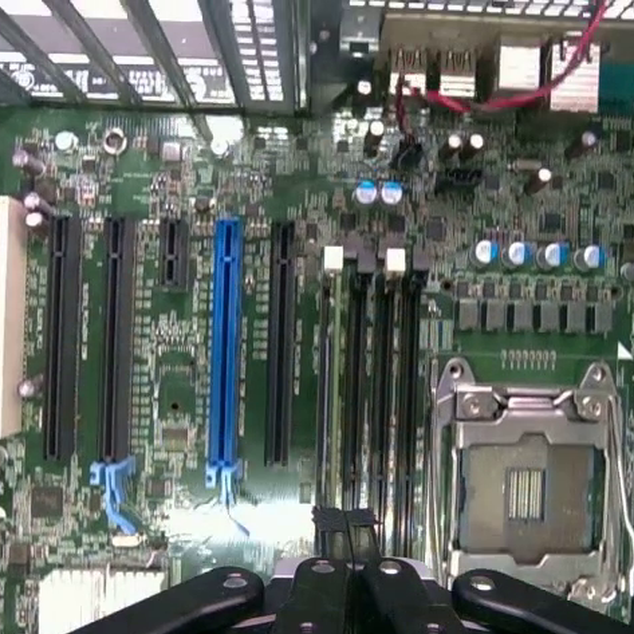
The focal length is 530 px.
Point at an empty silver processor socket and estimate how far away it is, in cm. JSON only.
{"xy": [532, 489], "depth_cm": 20.1}
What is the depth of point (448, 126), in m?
0.20
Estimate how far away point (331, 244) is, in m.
0.20
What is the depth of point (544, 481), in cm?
20.1
